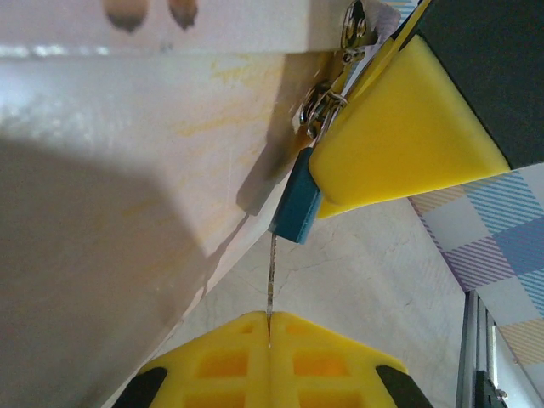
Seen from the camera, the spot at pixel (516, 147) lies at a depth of 71 millimetres.
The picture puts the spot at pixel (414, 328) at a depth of 394 millimetres.
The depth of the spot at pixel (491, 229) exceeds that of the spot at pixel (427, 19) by 537 millimetres.
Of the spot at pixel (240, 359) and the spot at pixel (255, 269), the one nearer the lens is the spot at pixel (240, 359).
